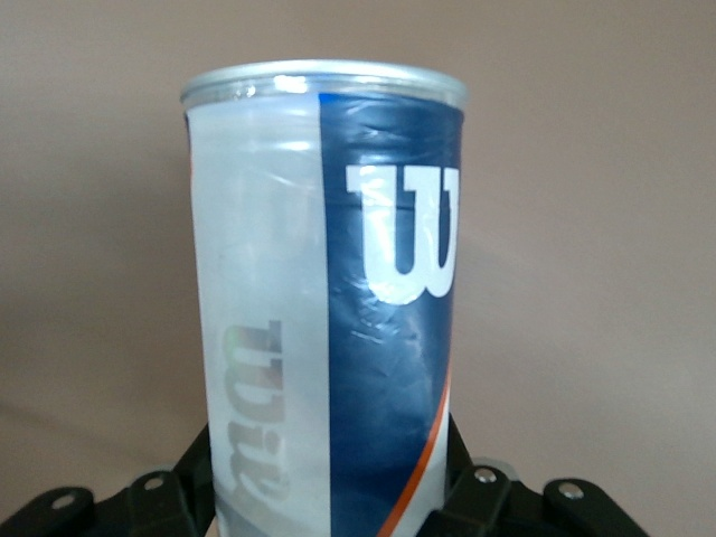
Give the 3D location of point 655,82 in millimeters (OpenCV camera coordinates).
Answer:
(209, -134, 305)

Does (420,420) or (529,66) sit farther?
(529,66)

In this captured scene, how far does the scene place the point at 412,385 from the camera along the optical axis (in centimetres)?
9.9

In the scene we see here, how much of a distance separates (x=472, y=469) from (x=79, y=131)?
0.872 feet

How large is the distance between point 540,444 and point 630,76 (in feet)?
0.90

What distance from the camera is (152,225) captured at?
25.7 cm

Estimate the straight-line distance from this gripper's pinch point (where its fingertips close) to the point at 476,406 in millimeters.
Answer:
176

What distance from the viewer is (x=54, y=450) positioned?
261 mm

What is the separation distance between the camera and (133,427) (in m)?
0.27

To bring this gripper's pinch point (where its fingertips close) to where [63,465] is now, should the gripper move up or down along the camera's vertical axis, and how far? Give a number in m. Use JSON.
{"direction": "down", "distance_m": 0.060}

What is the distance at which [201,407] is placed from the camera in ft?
0.90

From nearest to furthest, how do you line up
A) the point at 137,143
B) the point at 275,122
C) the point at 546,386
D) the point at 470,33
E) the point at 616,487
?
the point at 275,122
the point at 137,143
the point at 470,33
the point at 546,386
the point at 616,487

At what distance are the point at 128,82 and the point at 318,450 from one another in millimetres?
245

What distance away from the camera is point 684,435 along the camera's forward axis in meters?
0.34

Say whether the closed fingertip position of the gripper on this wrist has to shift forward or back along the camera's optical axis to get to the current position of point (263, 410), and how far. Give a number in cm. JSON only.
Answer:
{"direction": "back", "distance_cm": 6.7}

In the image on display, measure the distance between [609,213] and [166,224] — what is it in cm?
30.1

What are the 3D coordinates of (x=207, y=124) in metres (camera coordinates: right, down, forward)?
(-0.032, -0.031, 0.091)

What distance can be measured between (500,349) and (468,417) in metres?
0.05

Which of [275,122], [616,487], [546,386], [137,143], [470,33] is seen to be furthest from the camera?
[616,487]

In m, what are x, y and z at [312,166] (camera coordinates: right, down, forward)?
(-0.010, -0.021, 0.086)

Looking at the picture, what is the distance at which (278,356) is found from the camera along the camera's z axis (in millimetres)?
94

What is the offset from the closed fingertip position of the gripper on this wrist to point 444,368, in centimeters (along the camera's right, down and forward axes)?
(3.1, -3.6, -5.8)

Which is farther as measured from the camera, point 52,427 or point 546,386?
point 546,386

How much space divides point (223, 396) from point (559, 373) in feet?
0.93

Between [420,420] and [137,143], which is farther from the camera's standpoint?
[137,143]

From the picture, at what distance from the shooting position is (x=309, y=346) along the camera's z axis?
0.304 feet

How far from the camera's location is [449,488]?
0.12 metres
